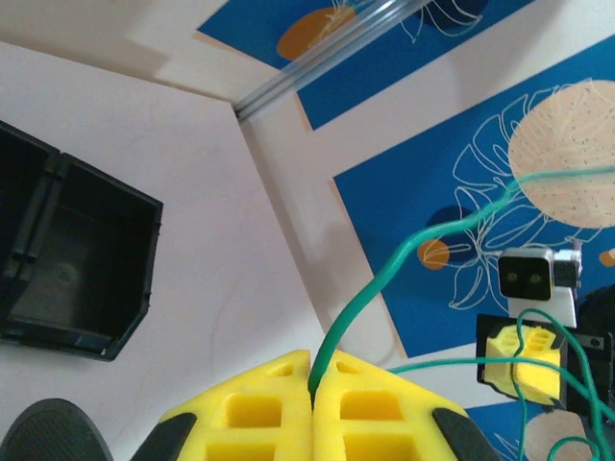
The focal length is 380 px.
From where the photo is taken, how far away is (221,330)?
565 mm

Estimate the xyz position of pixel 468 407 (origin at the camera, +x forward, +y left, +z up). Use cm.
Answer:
(75.1, -32.1, -35.6)

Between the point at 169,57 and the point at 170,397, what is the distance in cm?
51.8

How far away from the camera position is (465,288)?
2.392 ft

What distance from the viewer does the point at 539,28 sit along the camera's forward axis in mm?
626

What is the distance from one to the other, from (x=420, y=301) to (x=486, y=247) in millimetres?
168

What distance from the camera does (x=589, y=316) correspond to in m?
0.358

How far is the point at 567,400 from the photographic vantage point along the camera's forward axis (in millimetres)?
297

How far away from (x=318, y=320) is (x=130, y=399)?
17.35 inches

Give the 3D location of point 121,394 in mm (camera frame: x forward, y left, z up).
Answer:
(412, 205, -181)

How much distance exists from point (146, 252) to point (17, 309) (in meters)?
0.127

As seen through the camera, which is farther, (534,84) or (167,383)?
(534,84)

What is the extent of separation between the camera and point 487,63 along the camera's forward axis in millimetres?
665

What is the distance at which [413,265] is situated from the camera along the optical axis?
768 millimetres

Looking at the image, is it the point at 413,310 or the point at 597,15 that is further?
the point at 413,310

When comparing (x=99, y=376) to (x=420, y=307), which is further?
(x=420, y=307)

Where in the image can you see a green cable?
(380, 283)

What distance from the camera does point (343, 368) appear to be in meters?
0.082
